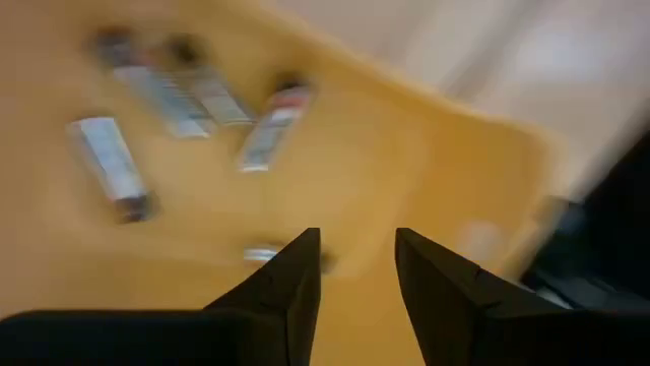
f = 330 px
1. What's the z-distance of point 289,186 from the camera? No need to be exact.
I'd estimate 7 inches.
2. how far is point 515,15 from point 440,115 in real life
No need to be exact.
3 inches or so.
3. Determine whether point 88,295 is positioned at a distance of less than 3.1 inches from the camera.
No.
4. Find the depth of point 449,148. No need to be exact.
It's about 8 inches away.
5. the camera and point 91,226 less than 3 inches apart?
No.
